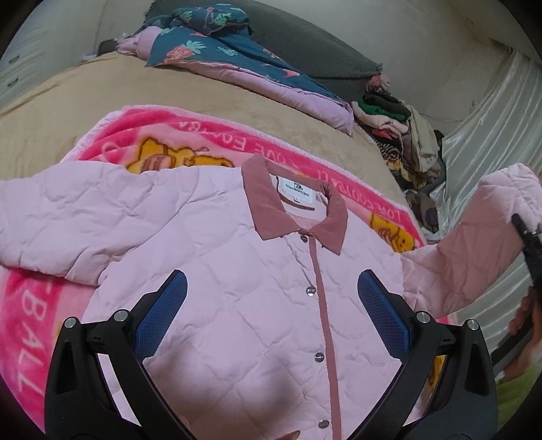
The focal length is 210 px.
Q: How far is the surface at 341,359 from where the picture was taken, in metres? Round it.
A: 0.22 m.
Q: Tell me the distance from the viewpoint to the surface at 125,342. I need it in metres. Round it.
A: 0.05 m.
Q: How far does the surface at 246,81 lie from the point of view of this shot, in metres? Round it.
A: 0.86 m.
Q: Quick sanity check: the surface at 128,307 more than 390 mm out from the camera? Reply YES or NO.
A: NO.
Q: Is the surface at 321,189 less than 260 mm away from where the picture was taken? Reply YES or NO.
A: NO.
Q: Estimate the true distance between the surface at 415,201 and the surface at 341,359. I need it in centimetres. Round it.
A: 164 cm.
